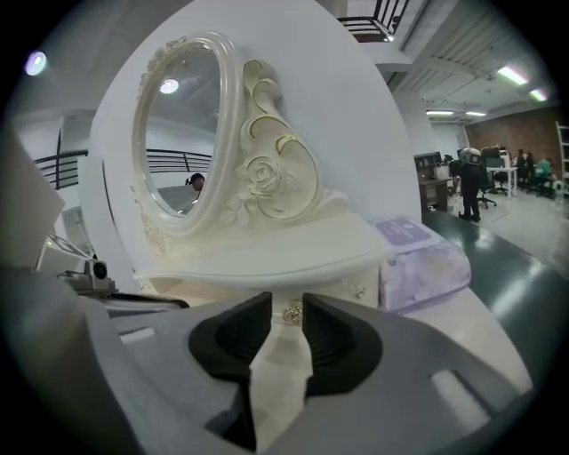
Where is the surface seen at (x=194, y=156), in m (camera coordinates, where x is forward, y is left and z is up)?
(3.677, 3.080, 2.371)

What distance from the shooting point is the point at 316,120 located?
0.19 meters

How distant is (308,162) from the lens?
0.626 ft

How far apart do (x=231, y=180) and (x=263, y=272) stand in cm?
19.5

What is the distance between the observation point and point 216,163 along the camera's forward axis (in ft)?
0.72

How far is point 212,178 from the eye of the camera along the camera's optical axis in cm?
23.1

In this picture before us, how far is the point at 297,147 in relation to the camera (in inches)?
7.40

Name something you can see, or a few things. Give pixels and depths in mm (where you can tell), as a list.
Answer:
- small metal knob (292, 312): 132 mm
- curved shelf (293, 249)

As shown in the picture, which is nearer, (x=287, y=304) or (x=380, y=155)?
(x=287, y=304)

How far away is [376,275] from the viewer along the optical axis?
4.42 inches

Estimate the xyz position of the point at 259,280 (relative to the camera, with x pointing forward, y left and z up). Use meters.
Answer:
(0.113, 0.024, -0.047)

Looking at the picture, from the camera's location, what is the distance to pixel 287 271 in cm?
10.6

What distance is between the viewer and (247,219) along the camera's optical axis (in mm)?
257

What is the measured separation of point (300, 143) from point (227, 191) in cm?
16.0

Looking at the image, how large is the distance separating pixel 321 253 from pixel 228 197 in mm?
216

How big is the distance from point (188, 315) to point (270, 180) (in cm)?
19.1

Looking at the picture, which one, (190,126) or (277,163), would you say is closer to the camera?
(277,163)

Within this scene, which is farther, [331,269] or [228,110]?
[228,110]
